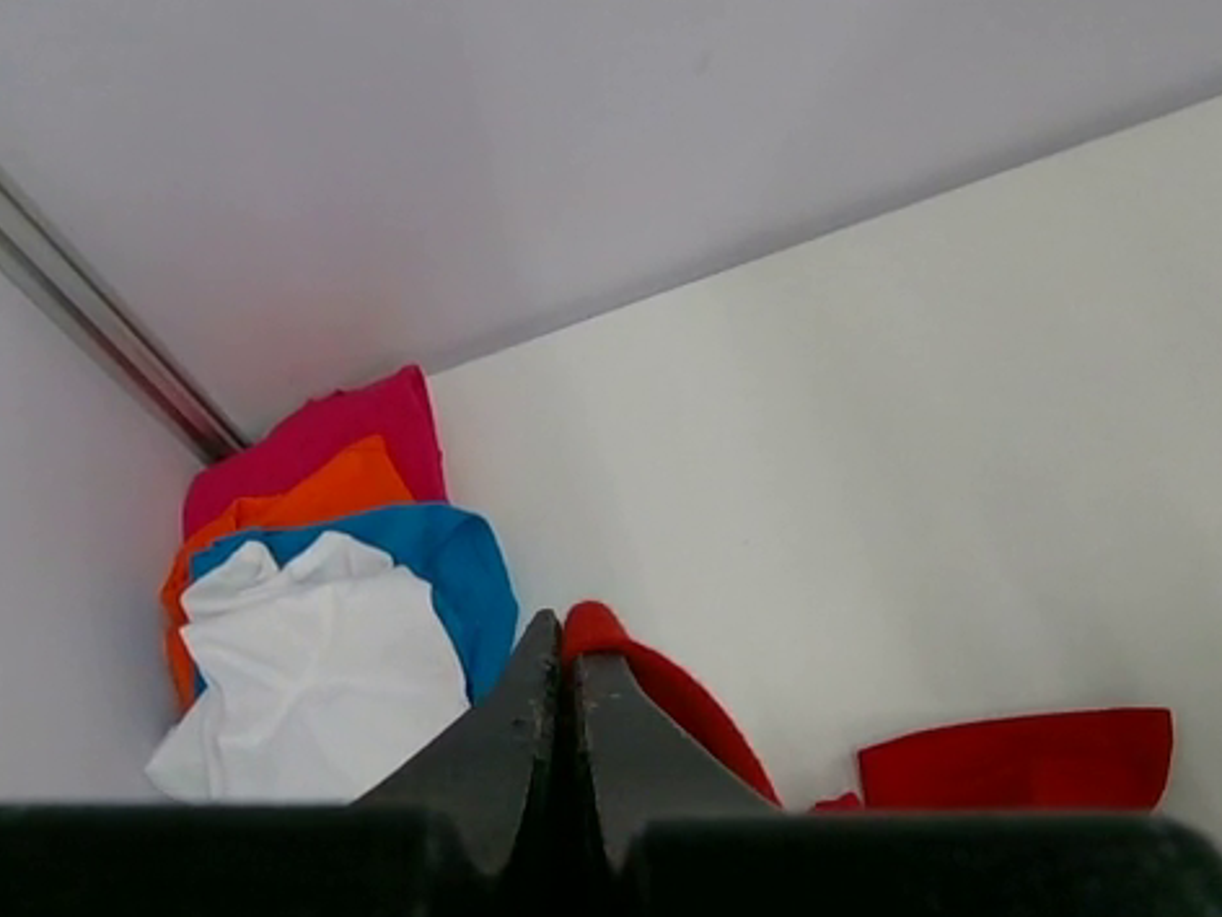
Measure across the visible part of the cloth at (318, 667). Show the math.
Actual size ≈ 15.1 cm
Endpoints: (200, 667), (459, 667)
Size in the image = 459 − 200 = 259 px
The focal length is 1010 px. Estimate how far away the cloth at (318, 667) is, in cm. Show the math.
Distance = focal length × actual size / size in the image = 1010 × 15.1 / 259 = 58.9 cm
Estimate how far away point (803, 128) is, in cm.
68.8
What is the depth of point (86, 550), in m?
0.592
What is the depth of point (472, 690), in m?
0.613
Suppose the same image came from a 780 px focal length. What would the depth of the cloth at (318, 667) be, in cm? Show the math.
Distance = focal length × actual size / size in the image = 780 × 15.1 / 259 = 45.5 cm
